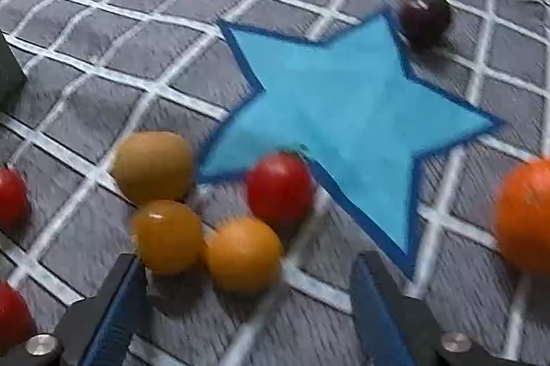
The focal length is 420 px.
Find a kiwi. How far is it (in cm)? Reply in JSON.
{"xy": [153, 167], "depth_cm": 13.2}
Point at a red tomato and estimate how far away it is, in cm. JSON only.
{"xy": [280, 188], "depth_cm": 12.5}
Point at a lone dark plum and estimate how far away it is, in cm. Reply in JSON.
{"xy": [423, 19], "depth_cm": 16.8}
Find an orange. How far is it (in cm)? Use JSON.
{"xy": [546, 213], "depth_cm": 10.0}
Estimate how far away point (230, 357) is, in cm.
11.2
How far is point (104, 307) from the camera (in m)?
0.088
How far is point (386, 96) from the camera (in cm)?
16.3
